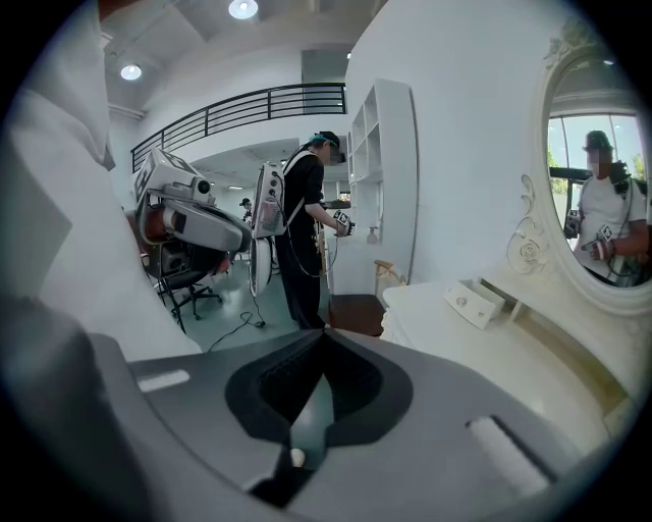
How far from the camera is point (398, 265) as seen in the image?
3.753 ft

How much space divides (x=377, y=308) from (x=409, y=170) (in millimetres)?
986

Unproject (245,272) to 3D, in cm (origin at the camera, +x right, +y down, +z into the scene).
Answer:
(-159.9, 28.2, 284.2)

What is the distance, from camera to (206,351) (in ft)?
3.711

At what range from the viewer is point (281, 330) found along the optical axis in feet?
4.770

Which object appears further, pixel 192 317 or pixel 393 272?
pixel 192 317

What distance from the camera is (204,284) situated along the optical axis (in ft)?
7.727

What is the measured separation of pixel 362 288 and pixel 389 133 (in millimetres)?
1145

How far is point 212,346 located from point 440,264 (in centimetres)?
204.6

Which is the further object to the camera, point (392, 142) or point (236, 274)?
point (236, 274)

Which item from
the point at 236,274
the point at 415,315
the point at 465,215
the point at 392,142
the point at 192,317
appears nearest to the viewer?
the point at 415,315

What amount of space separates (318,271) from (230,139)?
151.27 inches

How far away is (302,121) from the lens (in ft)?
8.717

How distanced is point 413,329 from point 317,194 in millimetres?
877

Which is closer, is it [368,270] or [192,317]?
[368,270]

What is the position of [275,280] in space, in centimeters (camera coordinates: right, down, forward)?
(-83.4, 37.1, 247.4)

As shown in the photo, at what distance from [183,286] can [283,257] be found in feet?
4.999

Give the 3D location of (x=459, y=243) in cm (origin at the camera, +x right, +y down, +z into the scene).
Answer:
(71.0, -8.1, 66.6)

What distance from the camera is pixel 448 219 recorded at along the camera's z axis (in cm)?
72.7

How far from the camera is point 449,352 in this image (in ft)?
0.916

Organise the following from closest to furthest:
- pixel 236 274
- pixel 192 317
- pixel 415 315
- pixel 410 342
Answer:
1. pixel 410 342
2. pixel 415 315
3. pixel 192 317
4. pixel 236 274

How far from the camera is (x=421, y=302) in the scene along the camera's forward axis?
1.526 feet

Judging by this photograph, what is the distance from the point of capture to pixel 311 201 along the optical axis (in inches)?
36.68
